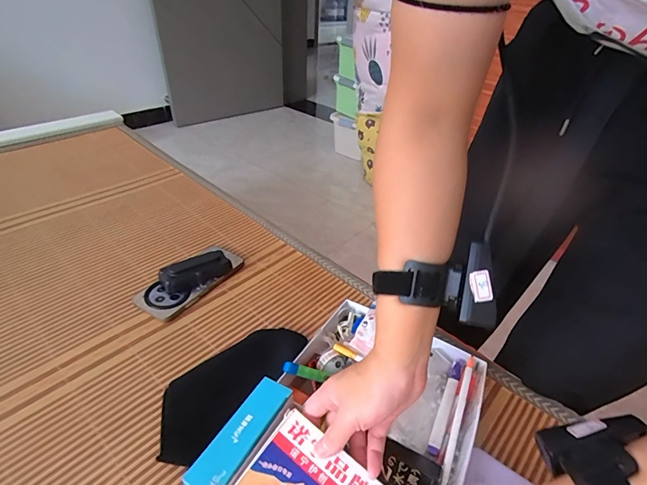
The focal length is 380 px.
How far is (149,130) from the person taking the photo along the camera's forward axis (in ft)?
8.510

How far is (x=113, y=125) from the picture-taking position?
1265 mm

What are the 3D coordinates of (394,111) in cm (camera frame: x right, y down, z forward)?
(5.5, -10.2, 28.8)

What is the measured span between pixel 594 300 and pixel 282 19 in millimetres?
2528

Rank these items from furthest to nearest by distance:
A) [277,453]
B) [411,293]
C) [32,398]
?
[32,398], [277,453], [411,293]

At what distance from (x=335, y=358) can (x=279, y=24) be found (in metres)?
2.472

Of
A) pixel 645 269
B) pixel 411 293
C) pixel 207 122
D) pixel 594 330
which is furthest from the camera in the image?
pixel 207 122

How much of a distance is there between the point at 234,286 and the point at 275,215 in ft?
3.839

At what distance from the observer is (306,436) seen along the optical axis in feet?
1.108

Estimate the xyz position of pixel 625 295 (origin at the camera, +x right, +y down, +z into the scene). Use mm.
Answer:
(319, 56, 380)

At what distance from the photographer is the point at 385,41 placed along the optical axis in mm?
1446

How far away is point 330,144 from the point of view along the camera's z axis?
2.206 meters

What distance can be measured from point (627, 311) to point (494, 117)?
24.7 centimetres

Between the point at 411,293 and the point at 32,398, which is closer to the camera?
the point at 411,293

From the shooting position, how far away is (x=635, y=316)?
0.371 meters

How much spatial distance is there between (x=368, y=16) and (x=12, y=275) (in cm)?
138.7

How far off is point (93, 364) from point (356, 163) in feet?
5.575

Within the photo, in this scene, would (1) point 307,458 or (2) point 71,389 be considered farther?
(2) point 71,389

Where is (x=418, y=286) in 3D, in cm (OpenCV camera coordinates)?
(7.5, 3.5, 29.3)

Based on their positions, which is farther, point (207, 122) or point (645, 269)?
point (207, 122)

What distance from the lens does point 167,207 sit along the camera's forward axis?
0.856 m

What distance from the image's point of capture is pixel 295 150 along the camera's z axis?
220.4 centimetres

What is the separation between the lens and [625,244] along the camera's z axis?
0.376 meters
